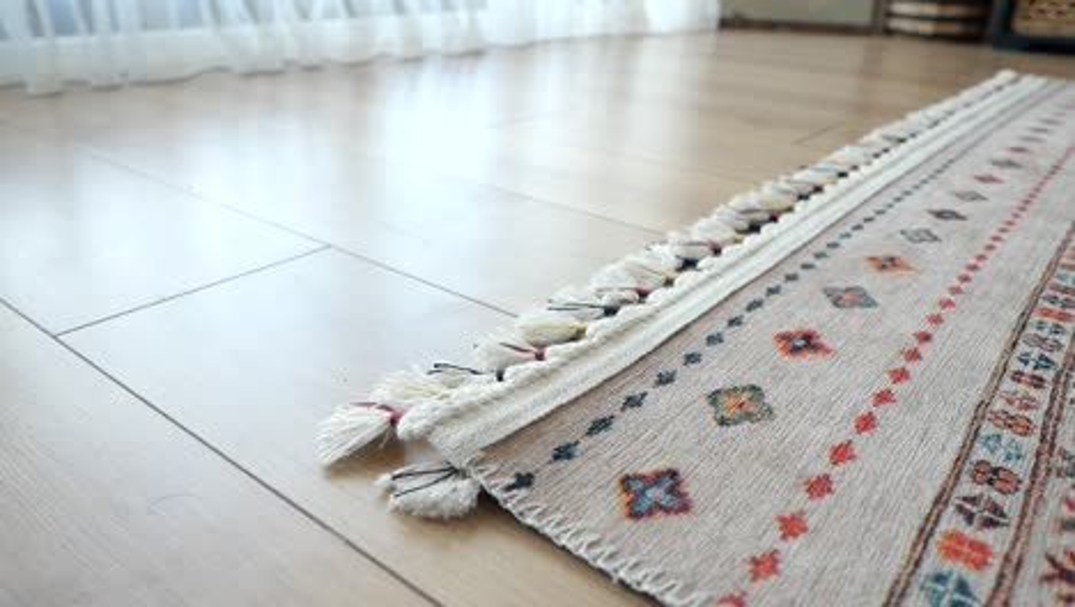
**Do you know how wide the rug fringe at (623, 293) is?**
0.051 meters.

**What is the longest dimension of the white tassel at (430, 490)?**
0.064 meters.

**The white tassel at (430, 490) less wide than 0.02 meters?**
Nope.

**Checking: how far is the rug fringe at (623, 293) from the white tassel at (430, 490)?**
0.304 meters.

